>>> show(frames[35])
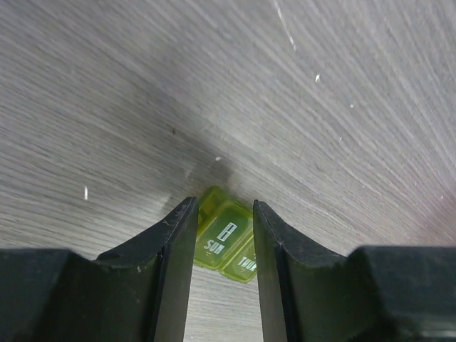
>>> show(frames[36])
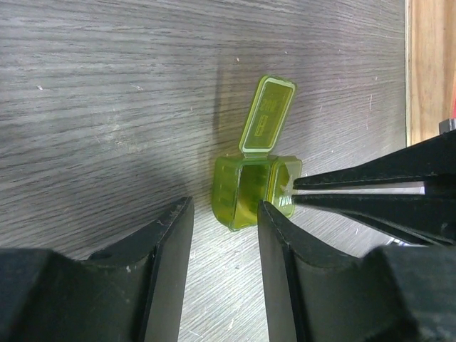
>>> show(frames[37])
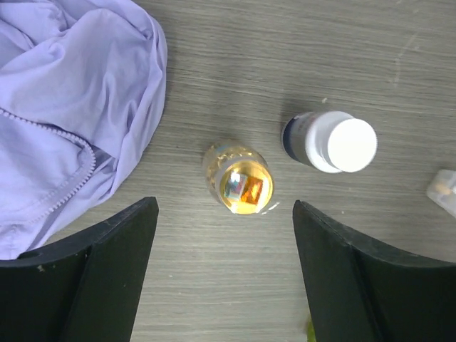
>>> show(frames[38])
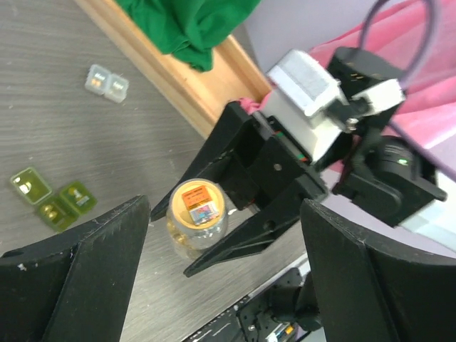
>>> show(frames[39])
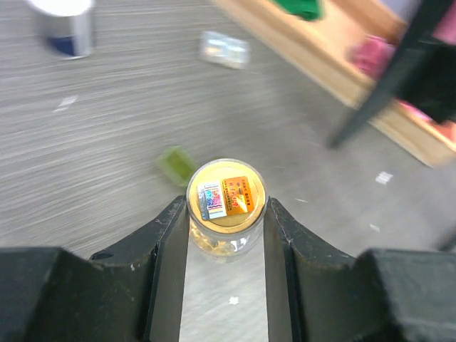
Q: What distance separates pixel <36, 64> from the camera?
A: 29.7 cm.
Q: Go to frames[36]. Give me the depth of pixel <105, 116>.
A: 11.1 cm.
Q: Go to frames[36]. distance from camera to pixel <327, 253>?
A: 7.7 cm.
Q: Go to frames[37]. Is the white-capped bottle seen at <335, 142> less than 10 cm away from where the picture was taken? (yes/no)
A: No.
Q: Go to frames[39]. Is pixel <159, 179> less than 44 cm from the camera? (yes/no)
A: Yes.
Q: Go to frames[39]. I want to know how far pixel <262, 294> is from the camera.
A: 29.8 cm.
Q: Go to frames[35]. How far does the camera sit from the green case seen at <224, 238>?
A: 15.3 cm.
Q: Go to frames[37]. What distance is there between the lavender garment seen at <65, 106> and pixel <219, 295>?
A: 23.8 cm.
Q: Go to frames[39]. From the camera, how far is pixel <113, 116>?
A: 30.8 cm.
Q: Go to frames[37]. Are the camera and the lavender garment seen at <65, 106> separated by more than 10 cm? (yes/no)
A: Yes.
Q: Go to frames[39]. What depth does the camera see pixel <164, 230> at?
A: 9.7 cm.
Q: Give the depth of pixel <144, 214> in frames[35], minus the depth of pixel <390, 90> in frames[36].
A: -17.6 cm.
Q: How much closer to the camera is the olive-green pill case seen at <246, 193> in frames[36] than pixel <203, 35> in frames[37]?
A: 9.0 cm.
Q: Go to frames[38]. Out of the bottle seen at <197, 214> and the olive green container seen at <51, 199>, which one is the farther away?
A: The olive green container.
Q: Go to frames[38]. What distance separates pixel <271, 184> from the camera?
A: 22.8 cm.
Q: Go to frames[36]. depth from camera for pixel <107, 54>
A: 10.6 cm.
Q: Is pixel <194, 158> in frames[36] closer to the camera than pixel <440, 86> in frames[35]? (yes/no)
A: Yes.
